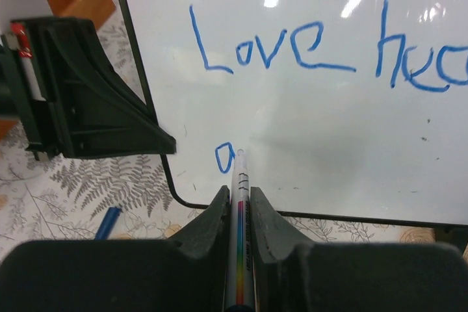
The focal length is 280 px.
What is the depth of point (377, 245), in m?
0.034
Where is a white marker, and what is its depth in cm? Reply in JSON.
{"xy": [239, 285], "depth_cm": 8.5}
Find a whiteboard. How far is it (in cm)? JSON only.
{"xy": [360, 97], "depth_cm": 18.9}
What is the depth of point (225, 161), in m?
0.242
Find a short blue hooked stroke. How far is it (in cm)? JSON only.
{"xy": [227, 144], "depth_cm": 23.2}
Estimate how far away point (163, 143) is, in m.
0.240
